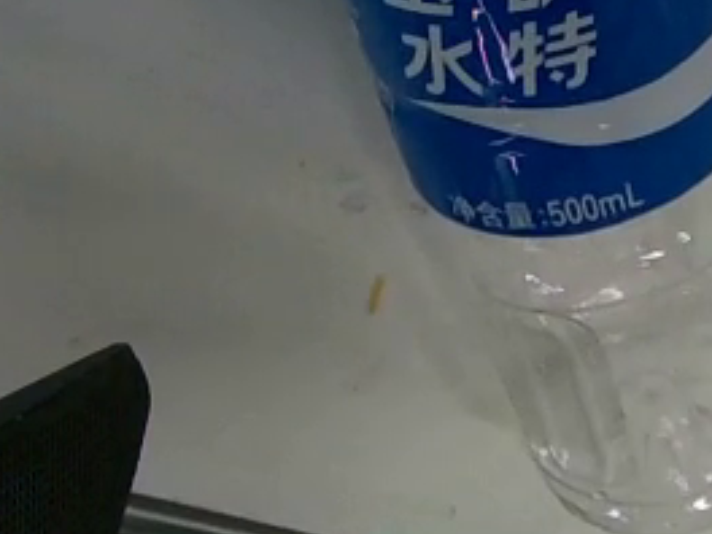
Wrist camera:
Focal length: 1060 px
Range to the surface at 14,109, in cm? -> 20.3 cm
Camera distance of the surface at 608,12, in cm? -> 14.4 cm
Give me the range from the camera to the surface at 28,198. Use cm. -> 21.6 cm
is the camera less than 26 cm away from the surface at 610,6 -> Yes
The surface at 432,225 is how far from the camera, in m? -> 0.238 m
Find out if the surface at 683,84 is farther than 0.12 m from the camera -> Yes
